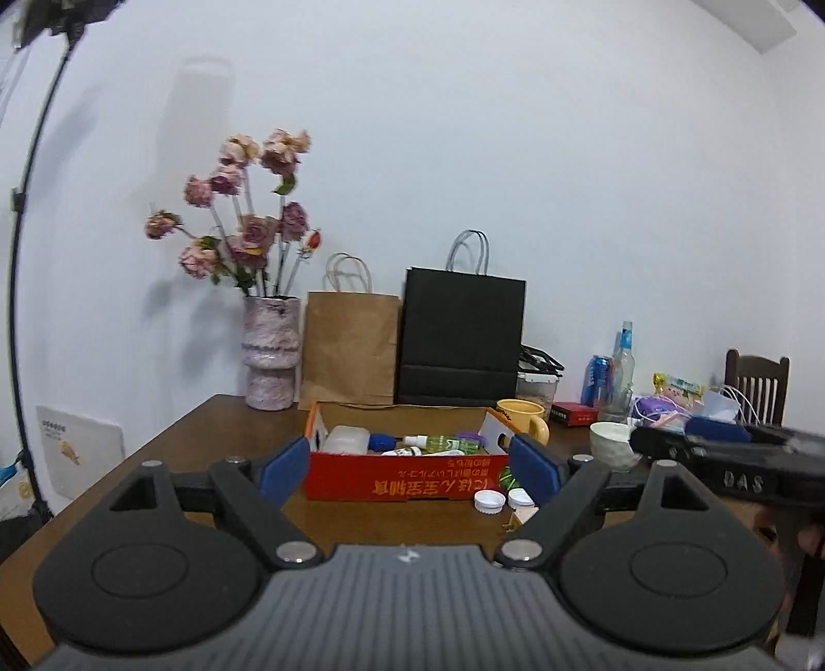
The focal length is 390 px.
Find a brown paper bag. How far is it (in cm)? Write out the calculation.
Location: (350, 332)
Edge pixels: (303, 348), (396, 355)
Apparent size = √((396 − 303)² + (355 − 348)²) = 93 px
Physical size ≈ 20.9 cm
Depth = focal length × physical size ÷ apparent size = 390 × 20.9 ÷ 93 = 87.6 cm
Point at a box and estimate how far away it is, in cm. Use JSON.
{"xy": [336, 476], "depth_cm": 45.3}
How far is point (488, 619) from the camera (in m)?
0.043
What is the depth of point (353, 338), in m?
0.823
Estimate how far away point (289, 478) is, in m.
0.118
